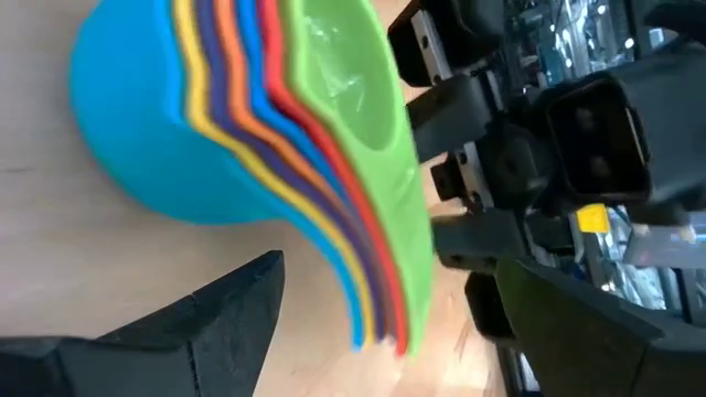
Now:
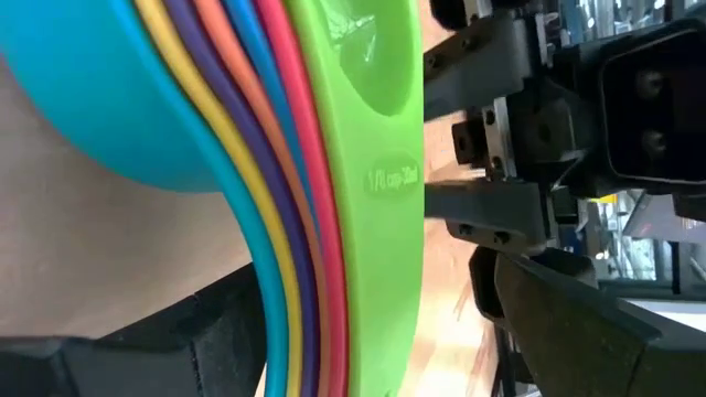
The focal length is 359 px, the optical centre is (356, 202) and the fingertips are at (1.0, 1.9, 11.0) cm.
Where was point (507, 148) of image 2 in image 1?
[482, 183]
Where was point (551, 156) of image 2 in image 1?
[519, 184]
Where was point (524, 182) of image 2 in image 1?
[501, 210]
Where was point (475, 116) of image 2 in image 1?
[451, 158]
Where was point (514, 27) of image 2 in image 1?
[471, 83]
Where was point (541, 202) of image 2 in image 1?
[517, 225]
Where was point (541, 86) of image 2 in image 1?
[502, 128]
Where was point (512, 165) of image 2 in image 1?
[489, 197]
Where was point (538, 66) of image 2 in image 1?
[496, 113]
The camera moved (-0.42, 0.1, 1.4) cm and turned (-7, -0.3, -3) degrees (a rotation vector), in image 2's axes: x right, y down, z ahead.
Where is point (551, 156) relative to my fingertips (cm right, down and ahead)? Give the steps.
Match in image 1: (519, 184)
Lens distortion: small
Corrected for the turn = (519, 184) rotated by (7, 0.3, 3) degrees = (525, 148)
Parallax in x = 525 - 551 = -26 px
Pixels from centre = 525 - 356 = 169 px
Depth = (focal length · move right - pixels from centre · move ahead) / parallax = (359 · (-0.42) - 169 · 1.4) / (-26) = (-150.78 - 236.6) / (-26) = -387.38 / (-26) = 14.9 cm
Right of the camera = (x - centre x) · depth / focal length = (551 - 356) · 14.9 / 359 = 8.1 cm
Down from the camera = (y - centre y) · depth / focal length = (156 - 202) · 14.9 / 359 = -1.9 cm
Offset = (right, down, depth) - fingertips = (8.1, -1.9, 14.9) - (1.0, 1.9, 11.0) = (7.1, -3.8, 3.9) cm
Between the fingers? no
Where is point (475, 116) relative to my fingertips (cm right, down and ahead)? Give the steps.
Match in image 1: (451, 158)
Lens distortion: small, but the shift is too small to rely on once the turn is undone
Estimated depth ≈ 16.8 cm
Right of the camera ≈ 5.7 cm
Down from the camera ≈ -4.1 cm
Offset = (right, down, depth) - fingertips = (5.7, -4.1, 16.8) - (1.0, 1.9, 11.0) = (4.7, -6.0, 5.8) cm
Between the fingers? no
